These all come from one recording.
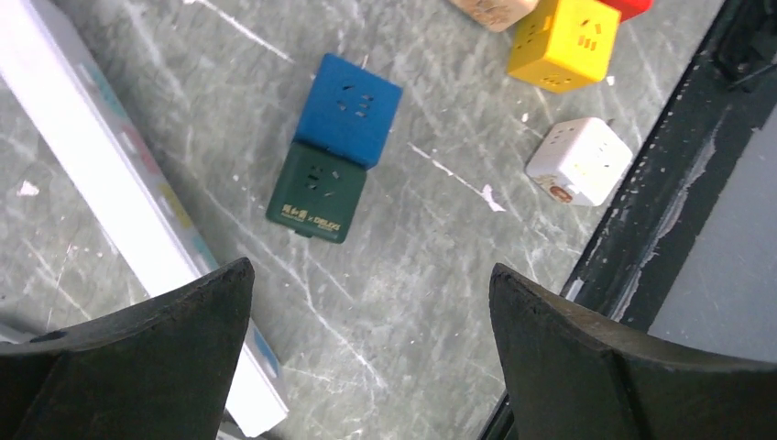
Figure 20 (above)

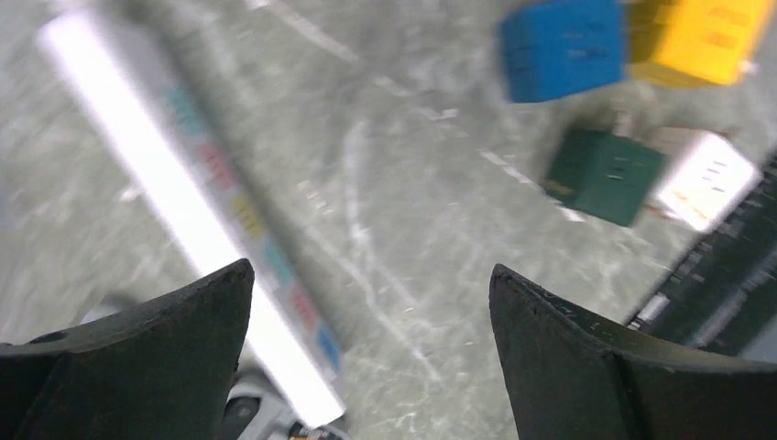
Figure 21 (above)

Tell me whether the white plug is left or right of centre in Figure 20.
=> Right.
